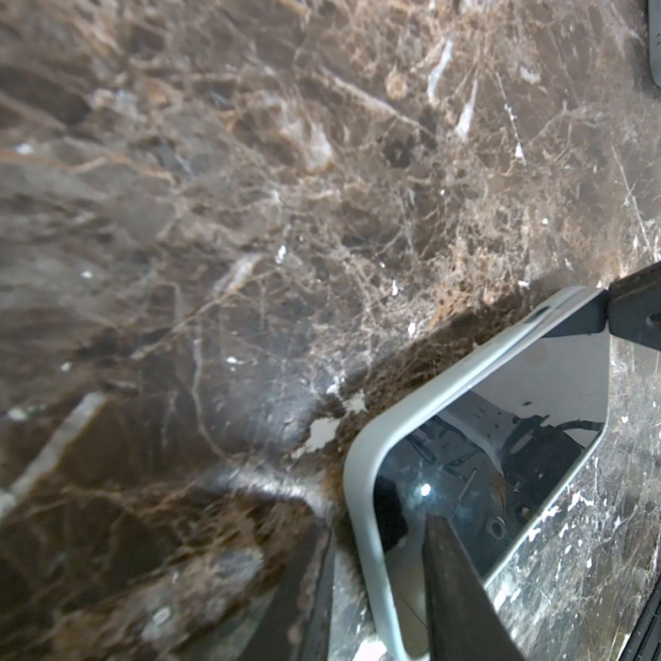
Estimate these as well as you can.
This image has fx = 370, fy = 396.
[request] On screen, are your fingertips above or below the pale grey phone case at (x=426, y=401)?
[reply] Below
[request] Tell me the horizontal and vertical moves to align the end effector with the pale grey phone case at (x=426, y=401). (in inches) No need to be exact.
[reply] Right by 1 inch, up by 1 inch
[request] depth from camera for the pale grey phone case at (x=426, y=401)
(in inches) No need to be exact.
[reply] 4 inches
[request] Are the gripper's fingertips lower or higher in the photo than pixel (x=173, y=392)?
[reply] Lower
